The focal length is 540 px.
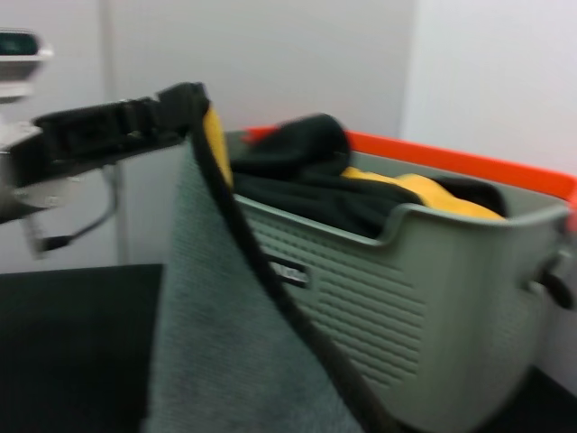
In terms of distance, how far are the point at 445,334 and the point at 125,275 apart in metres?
0.418

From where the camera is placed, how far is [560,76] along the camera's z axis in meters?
0.613

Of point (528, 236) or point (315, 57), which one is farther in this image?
point (315, 57)

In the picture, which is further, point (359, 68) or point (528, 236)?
point (359, 68)

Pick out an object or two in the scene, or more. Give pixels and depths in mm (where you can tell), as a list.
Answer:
- towel (212,352)
- yellow-orange cloth (425,191)
- box (425,297): 415 mm

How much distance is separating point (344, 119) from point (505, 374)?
1.409 ft

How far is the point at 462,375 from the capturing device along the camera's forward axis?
1.424 ft

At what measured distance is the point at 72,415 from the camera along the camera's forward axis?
44.3 centimetres

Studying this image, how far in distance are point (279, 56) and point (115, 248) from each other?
1.070 ft

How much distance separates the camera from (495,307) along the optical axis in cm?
41.3

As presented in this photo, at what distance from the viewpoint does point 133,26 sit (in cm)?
62.5

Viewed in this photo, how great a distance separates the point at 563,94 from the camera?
611 mm

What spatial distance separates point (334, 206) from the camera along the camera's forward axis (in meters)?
0.460

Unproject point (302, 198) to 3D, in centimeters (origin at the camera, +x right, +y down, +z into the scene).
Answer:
(0.7, -1.8, 48.1)

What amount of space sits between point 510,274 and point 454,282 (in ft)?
0.141

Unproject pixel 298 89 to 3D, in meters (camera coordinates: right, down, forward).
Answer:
(0.006, -0.173, 0.739)

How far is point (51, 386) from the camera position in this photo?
0.474 meters

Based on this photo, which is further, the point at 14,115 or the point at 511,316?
the point at 14,115
